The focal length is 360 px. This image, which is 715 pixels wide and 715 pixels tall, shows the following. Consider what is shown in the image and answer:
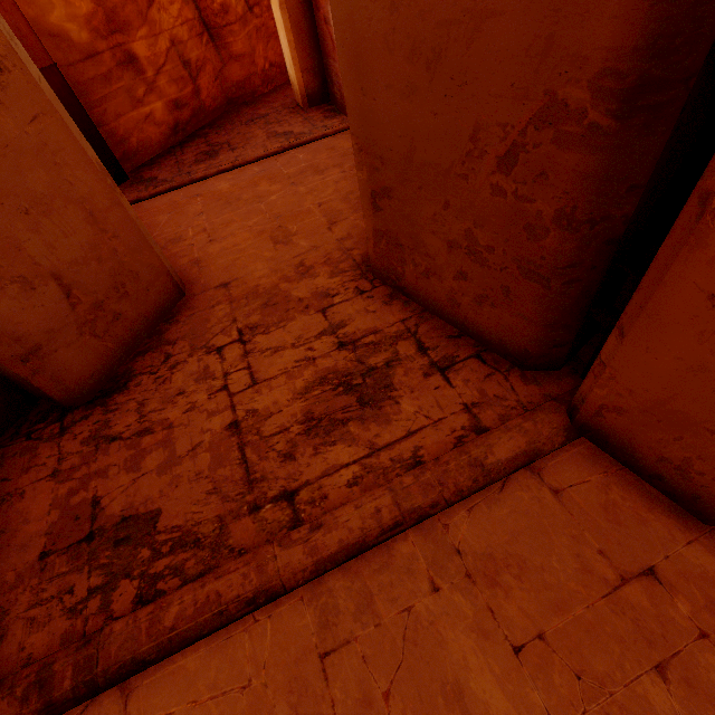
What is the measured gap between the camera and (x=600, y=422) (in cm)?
242

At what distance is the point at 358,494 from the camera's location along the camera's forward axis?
2637 millimetres

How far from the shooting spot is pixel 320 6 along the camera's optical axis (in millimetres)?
6754

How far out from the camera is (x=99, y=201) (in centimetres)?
340

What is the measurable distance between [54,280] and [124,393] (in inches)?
46.9

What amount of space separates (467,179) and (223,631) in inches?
130

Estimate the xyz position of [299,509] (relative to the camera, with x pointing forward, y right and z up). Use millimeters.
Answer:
(2633, -424, -1123)

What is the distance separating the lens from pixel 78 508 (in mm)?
2922

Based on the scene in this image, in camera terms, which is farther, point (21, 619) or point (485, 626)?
point (21, 619)

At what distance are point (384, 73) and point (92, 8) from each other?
7486 millimetres

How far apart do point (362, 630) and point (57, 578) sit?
2266mm

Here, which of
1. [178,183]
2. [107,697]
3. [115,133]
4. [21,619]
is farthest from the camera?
[115,133]

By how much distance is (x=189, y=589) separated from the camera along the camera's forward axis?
2400 millimetres

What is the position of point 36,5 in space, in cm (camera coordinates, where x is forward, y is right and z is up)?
(584, -525, 576)

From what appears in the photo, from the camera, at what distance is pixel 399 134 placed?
260 centimetres

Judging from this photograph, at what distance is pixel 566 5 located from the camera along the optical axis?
4.87 ft

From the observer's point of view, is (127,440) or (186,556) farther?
(127,440)

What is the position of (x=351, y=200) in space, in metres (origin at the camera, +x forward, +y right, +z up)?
(5.36, -0.09, 2.35)

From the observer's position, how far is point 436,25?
194 cm

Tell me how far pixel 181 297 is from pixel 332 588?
373 cm

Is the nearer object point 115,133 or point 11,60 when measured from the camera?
point 11,60

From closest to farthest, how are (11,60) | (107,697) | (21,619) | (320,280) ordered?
(107,697)
(21,619)
(11,60)
(320,280)

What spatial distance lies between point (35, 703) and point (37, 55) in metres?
8.36
